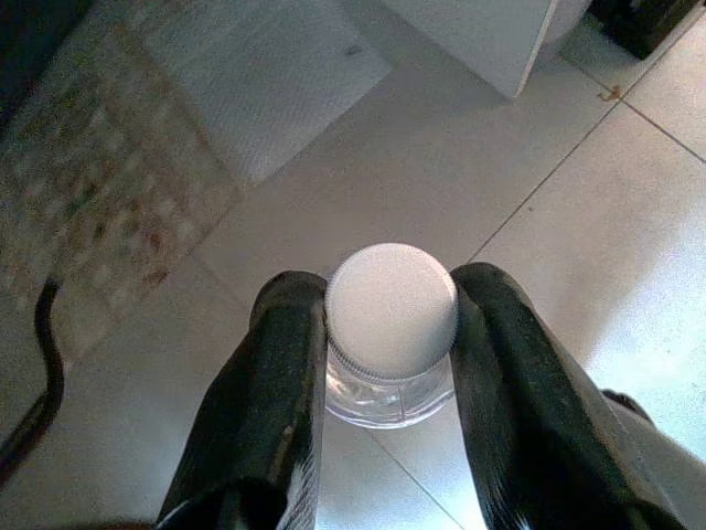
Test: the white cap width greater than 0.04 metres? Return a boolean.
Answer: False
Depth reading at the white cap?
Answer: 0.088 metres.
